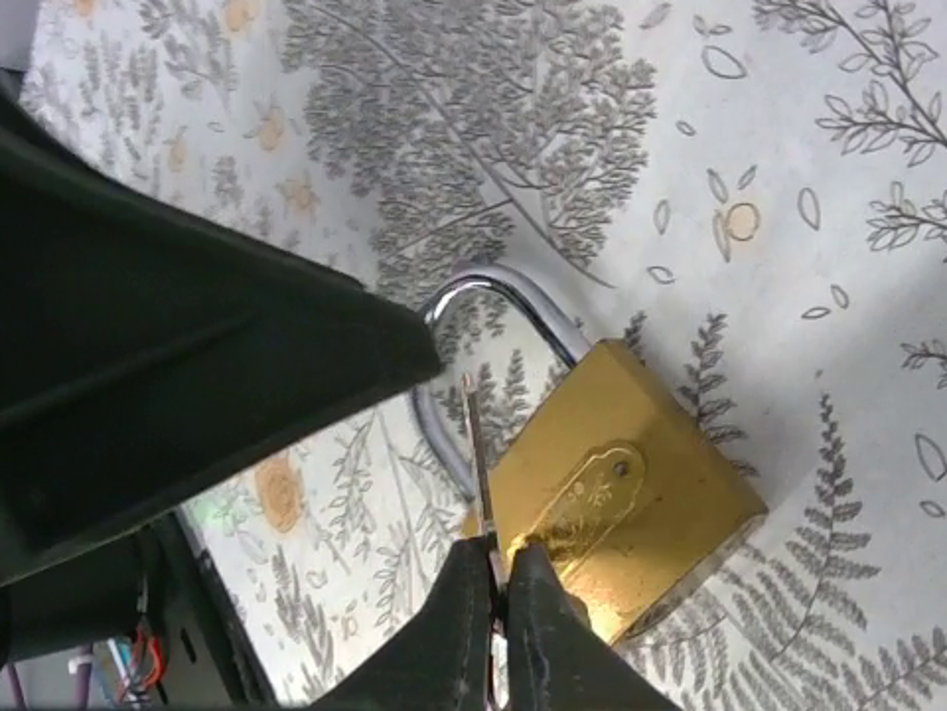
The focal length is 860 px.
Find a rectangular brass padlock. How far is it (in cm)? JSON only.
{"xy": [614, 484], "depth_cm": 18.0}
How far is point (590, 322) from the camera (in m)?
0.201
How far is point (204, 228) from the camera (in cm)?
14.0
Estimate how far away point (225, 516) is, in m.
0.333
